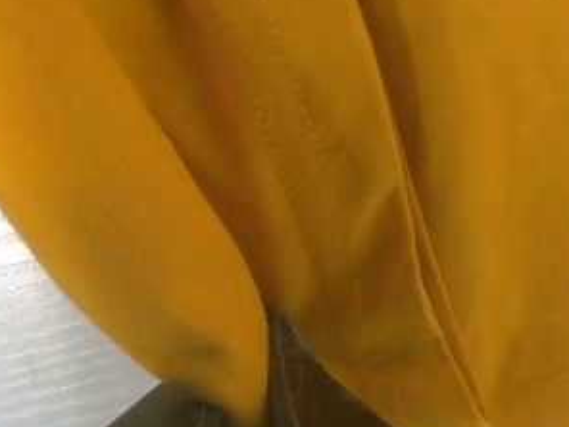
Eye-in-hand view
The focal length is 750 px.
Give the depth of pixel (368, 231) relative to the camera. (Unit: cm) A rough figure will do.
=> approx. 14 cm
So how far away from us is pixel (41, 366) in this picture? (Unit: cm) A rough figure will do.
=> approx. 16 cm
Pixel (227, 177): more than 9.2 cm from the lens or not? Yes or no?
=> yes
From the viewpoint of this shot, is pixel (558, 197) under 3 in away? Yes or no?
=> no
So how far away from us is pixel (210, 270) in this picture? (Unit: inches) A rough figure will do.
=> approx. 5 in
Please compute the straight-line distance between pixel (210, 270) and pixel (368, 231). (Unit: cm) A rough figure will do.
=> approx. 3 cm
